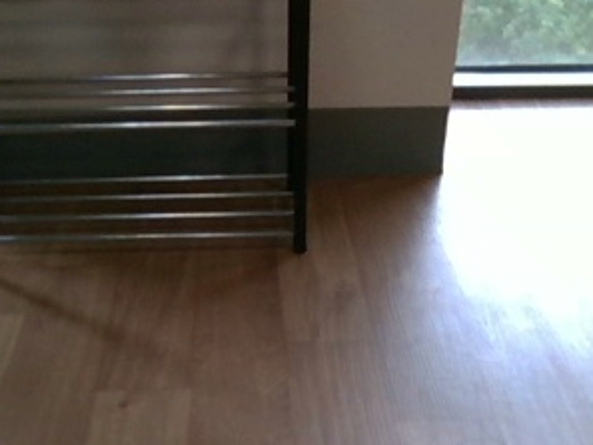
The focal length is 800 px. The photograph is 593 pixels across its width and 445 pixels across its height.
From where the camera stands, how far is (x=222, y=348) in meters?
0.926

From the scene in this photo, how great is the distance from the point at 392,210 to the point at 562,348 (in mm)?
383

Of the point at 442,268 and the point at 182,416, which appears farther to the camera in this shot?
the point at 442,268

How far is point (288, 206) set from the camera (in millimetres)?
1262

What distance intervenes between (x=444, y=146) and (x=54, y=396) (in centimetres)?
78.3

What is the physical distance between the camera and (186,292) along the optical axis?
1028 mm

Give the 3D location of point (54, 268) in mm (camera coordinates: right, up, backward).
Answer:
(-331, -63, -1074)

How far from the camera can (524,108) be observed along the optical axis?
1636mm

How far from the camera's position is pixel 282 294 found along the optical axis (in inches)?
40.51

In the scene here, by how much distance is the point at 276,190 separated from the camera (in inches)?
52.03

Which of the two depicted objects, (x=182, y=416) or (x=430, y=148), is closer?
(x=182, y=416)

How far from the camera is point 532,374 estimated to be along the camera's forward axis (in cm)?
89.8

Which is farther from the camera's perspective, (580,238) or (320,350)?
(580,238)

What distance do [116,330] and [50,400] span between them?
0.456ft

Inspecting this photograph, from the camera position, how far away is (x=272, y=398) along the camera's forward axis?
2.792 feet

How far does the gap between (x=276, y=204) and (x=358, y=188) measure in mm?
139

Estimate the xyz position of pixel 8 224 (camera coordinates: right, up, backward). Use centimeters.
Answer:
(-43.4, -0.3, -118.1)

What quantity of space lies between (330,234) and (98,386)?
1.451 ft

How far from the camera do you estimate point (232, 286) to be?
1045 millimetres

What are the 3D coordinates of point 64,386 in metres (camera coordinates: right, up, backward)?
(-0.256, -0.181, -0.856)

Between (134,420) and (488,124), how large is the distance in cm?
99.5
